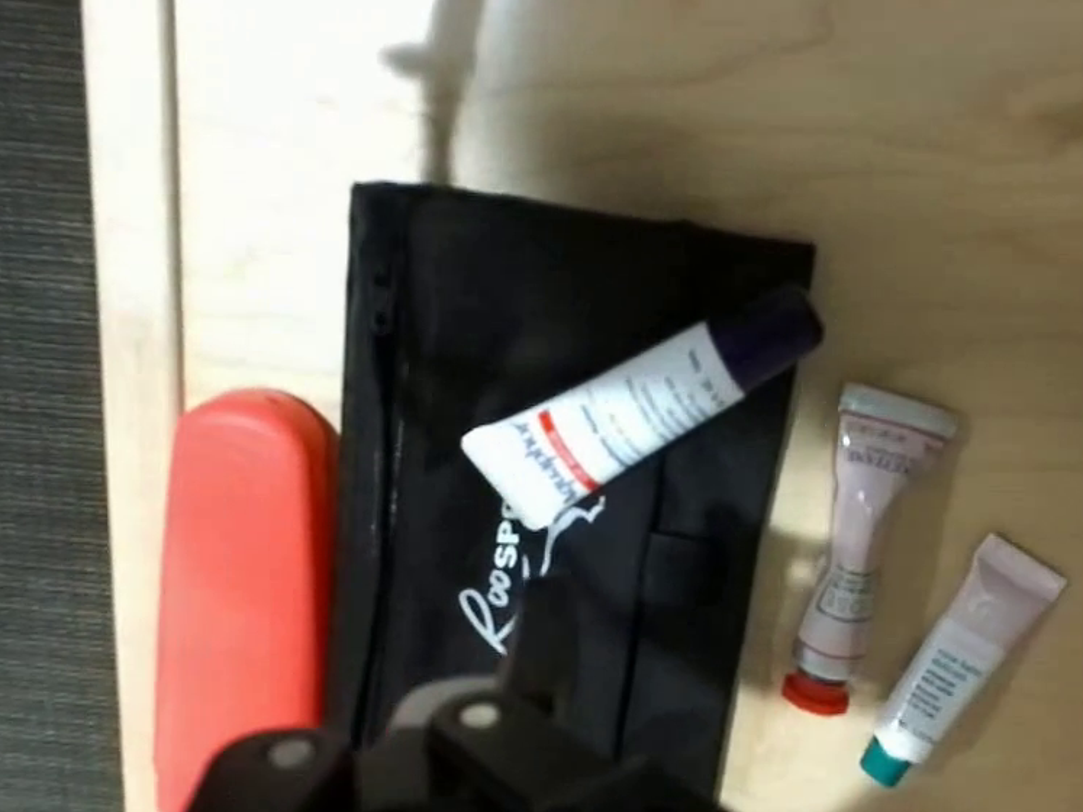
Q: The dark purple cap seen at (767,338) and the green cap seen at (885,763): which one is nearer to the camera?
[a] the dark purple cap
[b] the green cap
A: a
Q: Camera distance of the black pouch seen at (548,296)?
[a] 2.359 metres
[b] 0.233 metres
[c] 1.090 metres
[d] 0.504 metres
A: b
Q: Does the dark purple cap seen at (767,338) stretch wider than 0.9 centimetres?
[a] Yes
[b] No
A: a
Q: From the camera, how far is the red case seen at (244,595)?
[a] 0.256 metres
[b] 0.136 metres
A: a
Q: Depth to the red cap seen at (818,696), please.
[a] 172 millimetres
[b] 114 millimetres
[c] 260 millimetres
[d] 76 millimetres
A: c
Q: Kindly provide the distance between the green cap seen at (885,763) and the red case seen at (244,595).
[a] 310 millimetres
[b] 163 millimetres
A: b
